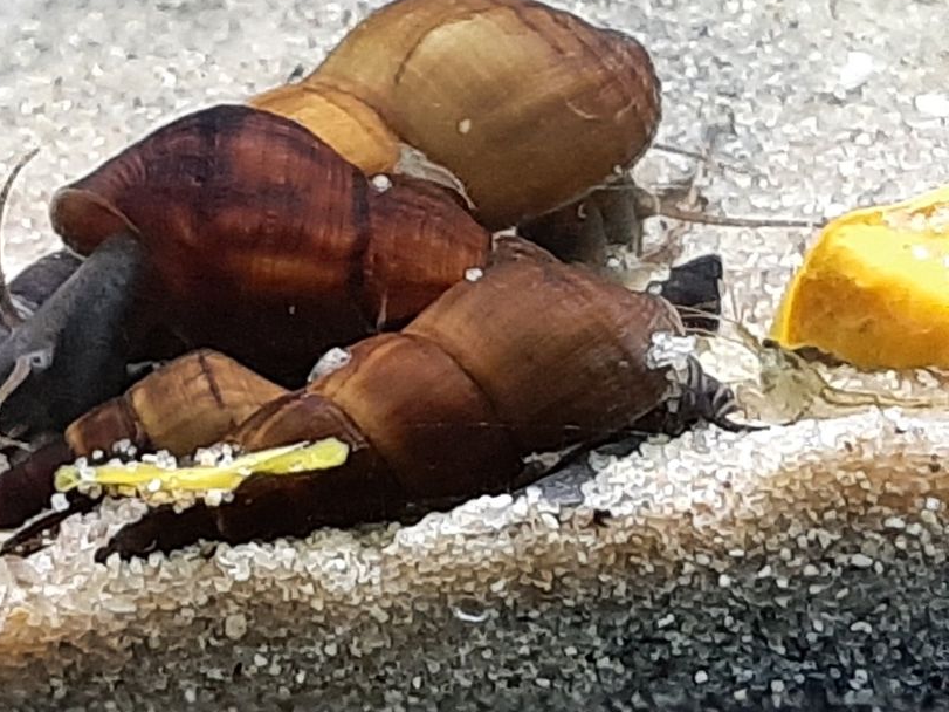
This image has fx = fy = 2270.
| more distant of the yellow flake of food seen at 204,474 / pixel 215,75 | pixel 215,75 |
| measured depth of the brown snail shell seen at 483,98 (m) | 0.205 |
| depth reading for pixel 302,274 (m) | 0.188 |
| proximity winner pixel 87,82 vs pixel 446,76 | pixel 446,76 |
